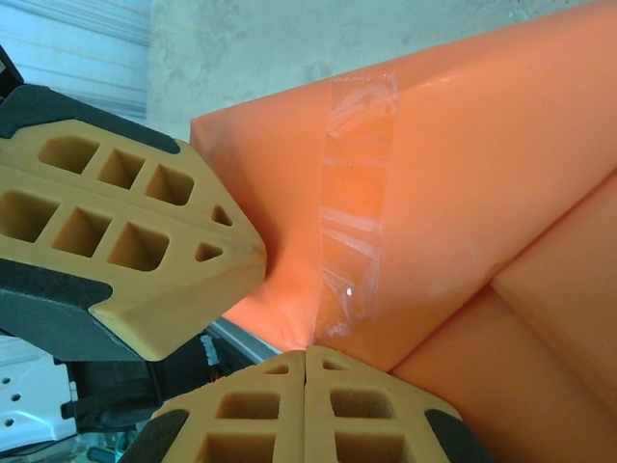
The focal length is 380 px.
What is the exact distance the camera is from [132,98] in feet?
2.050

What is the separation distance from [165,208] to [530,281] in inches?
2.95

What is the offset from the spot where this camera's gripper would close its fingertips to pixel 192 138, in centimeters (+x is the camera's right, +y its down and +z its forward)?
(-4.0, -6.5, 3.6)

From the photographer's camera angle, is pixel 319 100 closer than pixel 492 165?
No

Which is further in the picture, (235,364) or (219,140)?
(235,364)

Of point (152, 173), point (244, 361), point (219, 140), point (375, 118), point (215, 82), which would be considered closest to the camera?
point (375, 118)

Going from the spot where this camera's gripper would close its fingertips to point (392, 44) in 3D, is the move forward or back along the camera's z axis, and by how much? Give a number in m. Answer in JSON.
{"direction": "forward", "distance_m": 0.156}

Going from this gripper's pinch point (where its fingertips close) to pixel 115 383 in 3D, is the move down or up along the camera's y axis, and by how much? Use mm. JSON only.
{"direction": "down", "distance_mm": 107}

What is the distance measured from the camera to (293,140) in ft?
0.293

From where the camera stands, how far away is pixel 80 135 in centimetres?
9.1

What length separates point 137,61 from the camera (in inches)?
24.30

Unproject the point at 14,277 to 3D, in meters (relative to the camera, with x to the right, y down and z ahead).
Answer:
(-0.054, 0.009, 0.070)

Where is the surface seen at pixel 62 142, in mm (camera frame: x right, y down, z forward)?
(-58, -21, 89)

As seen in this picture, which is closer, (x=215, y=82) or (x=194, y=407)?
(x=194, y=407)

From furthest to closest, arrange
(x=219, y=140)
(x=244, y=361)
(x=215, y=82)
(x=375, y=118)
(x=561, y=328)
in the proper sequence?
(x=215, y=82) → (x=244, y=361) → (x=219, y=140) → (x=375, y=118) → (x=561, y=328)

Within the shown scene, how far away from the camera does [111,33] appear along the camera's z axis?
0.587 m

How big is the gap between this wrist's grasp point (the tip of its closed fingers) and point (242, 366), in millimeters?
332

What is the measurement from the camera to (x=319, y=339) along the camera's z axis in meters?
0.091

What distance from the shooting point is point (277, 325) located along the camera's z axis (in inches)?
4.07

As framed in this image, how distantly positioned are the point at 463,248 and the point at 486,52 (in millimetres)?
29

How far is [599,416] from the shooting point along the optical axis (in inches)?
1.94

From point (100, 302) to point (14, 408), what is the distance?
33.0 cm

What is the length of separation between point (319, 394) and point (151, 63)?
24.83 inches

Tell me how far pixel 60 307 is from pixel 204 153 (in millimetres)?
65

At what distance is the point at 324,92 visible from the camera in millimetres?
82

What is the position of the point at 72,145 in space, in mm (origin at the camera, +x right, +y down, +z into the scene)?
(-57, -20, 91)

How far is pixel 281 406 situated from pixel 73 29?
0.680m
